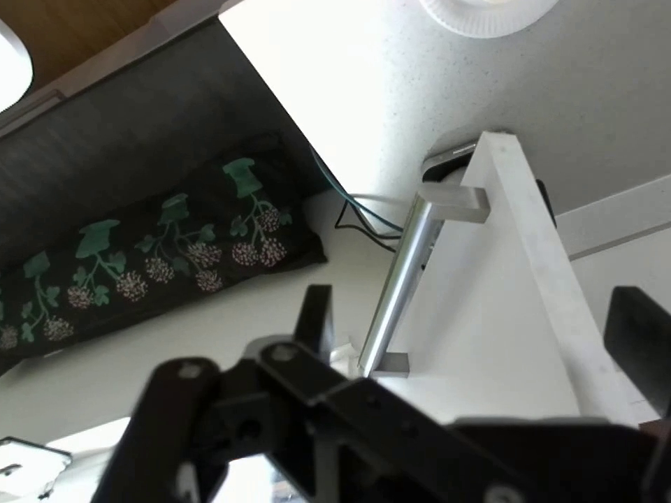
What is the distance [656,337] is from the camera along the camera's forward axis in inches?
5.02

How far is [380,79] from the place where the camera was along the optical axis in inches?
30.55

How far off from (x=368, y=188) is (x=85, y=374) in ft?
3.403

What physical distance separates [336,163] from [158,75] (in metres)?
0.545

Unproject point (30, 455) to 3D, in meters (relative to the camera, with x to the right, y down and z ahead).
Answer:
(-0.724, 0.488, 1.280)

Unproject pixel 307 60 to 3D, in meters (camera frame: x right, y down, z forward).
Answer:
(-0.039, -0.278, 0.752)

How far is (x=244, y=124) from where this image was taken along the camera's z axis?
126.5cm

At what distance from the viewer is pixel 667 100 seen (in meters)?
0.806

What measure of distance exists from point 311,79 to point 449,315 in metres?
0.572

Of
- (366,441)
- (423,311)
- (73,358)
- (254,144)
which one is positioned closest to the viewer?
(366,441)

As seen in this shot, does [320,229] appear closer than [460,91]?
No

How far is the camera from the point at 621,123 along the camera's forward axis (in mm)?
837

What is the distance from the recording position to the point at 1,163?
4.438ft

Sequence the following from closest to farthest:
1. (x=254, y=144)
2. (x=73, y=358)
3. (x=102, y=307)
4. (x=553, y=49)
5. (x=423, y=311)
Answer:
(x=423, y=311), (x=553, y=49), (x=254, y=144), (x=102, y=307), (x=73, y=358)

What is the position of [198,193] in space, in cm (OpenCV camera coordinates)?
(-34.9, -14.9, 135.1)

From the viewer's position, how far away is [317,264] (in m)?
1.295

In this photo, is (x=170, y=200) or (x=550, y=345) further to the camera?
(x=170, y=200)

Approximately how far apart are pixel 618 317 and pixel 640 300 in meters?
0.011

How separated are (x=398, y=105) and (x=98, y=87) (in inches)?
29.92

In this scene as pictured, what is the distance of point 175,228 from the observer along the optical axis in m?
1.345

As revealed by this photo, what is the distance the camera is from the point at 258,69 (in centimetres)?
76.2

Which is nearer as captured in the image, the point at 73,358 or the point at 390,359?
the point at 390,359

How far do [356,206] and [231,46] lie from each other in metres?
0.475
